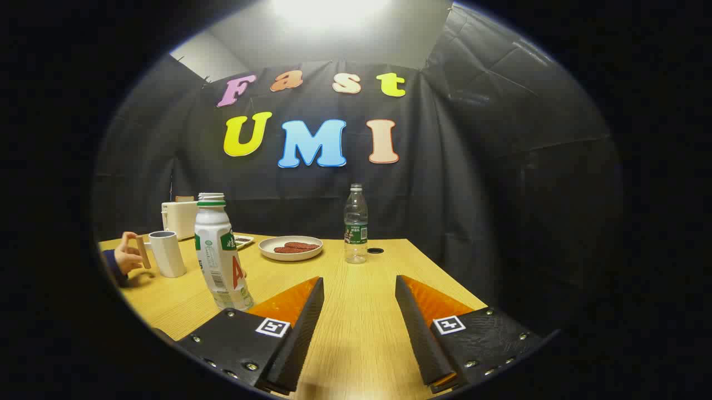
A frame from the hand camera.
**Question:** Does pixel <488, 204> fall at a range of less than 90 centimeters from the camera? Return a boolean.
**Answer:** true

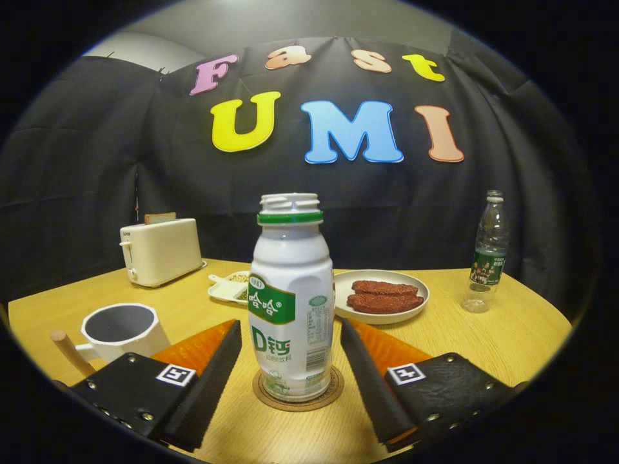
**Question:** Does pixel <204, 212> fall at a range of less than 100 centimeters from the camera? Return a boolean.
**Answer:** true

